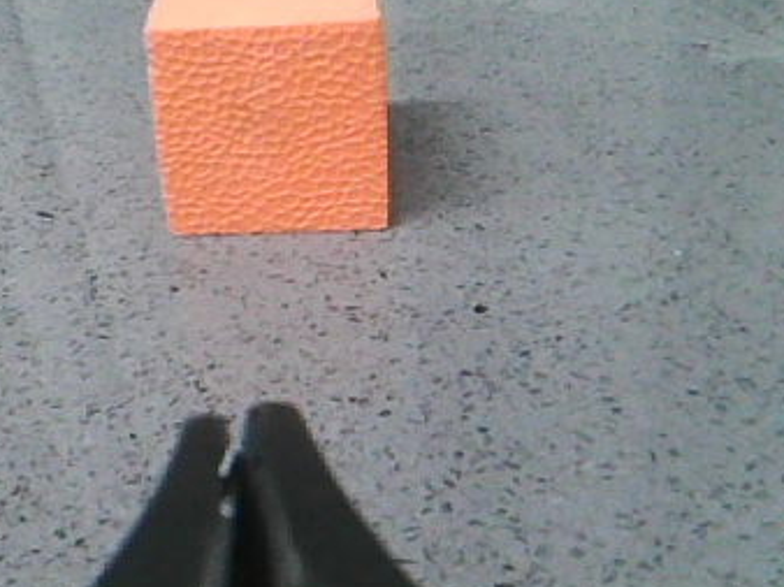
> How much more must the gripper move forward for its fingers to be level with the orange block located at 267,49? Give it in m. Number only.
0.173
